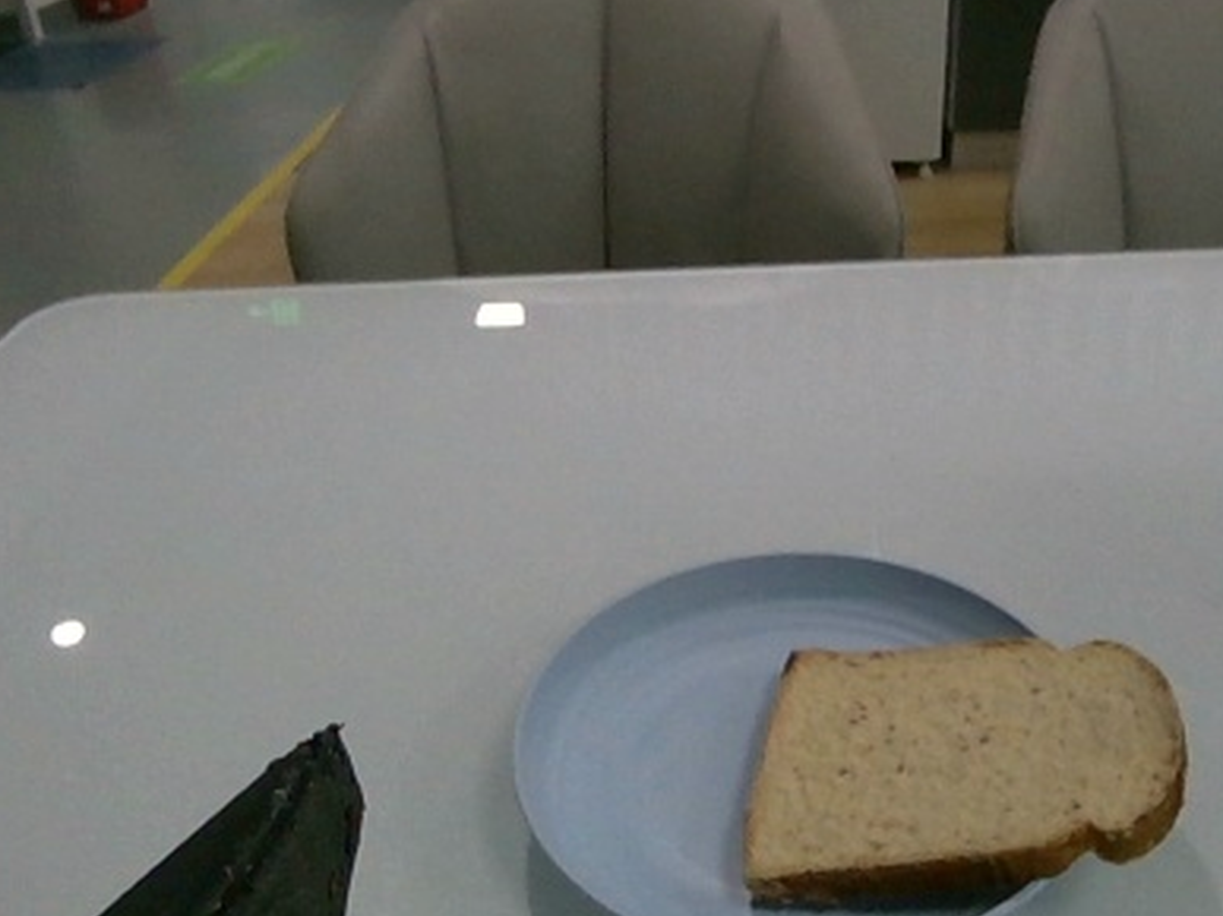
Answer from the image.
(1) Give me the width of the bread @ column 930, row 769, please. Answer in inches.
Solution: 5.3in.
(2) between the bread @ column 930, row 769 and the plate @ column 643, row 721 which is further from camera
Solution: The plate.
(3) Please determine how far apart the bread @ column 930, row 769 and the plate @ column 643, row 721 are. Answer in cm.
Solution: 11.5cm.
